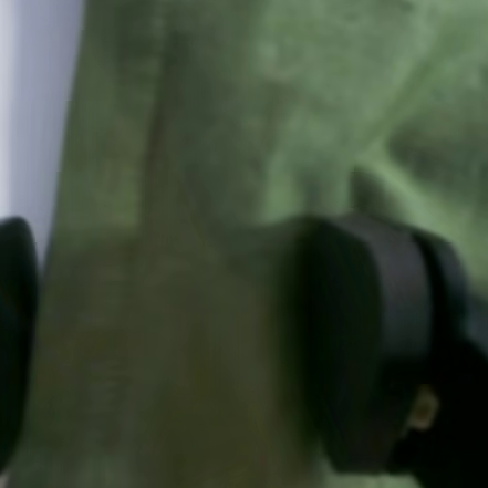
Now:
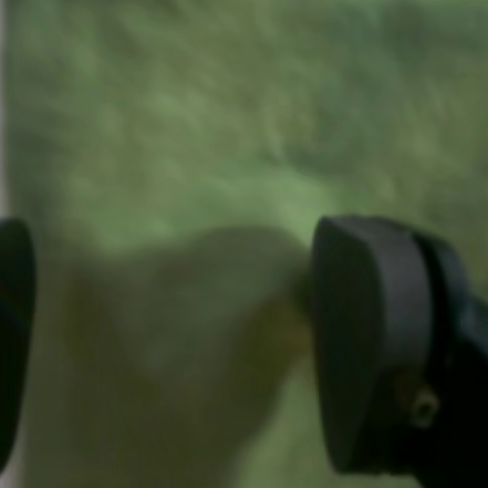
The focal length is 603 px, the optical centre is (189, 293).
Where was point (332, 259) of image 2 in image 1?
on the gripper
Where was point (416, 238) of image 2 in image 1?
on the gripper
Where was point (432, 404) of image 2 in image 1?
on the gripper
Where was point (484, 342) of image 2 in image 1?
on the gripper
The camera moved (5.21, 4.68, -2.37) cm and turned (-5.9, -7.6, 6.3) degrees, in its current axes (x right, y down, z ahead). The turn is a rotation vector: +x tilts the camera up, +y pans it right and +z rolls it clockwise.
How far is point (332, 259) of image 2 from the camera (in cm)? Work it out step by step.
Match in image 1: it moves with the camera, so can't triangulate
Depth by eye ≈ 9.9 cm
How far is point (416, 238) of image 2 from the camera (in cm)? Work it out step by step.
Match in image 1: it moves with the camera, so can't triangulate
Depth by eye ≈ 8.7 cm
